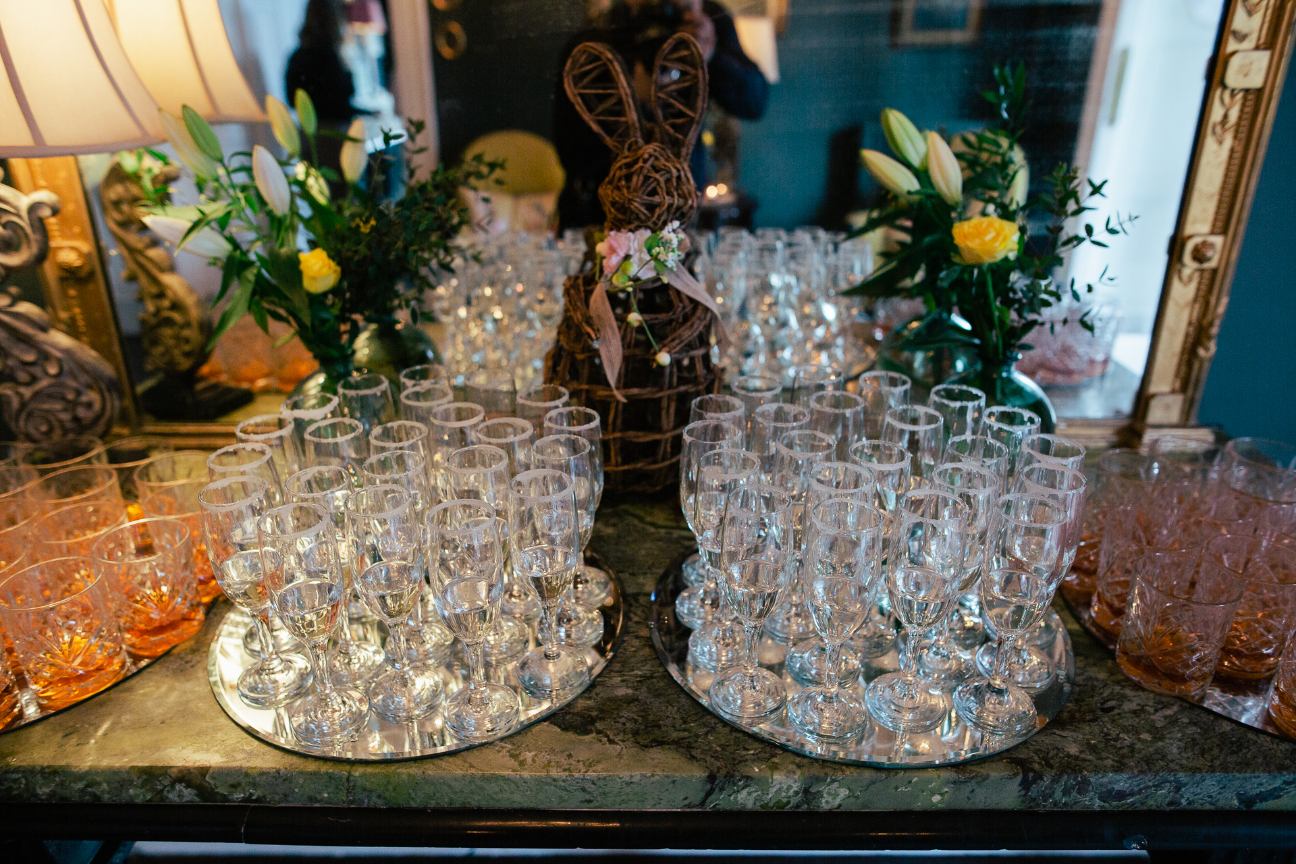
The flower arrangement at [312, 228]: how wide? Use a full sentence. The estimated width of the flower arrangement at [312, 228] is 31.0 centimeters.
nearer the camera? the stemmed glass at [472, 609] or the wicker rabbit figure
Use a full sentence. Out of the stemmed glass at [472, 609] and the wicker rabbit figure, closest to the camera is the stemmed glass.
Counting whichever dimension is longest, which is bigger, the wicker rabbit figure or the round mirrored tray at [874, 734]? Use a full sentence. Comparing the wicker rabbit figure and the round mirrored tray at [874, 734], the one that measures more along its longest axis is the wicker rabbit figure.
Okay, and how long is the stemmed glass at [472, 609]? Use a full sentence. At its longest, the stemmed glass at [472, 609] measures roughly 17.3 centimeters.
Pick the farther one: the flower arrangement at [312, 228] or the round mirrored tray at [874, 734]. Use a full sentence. Of the flower arrangement at [312, 228] and the round mirrored tray at [874, 734], the one sitting further away is the flower arrangement.
